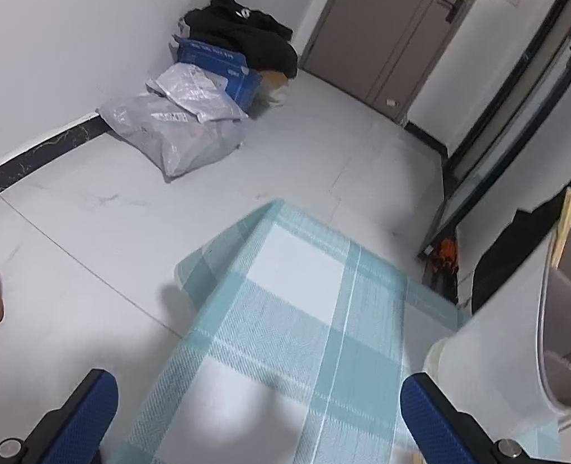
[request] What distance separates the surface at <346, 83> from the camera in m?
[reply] Looks like 2.391 meters.
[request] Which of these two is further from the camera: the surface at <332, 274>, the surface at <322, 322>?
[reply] That's the surface at <332, 274>.
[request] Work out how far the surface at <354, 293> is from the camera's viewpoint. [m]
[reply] Approximately 0.292 meters.
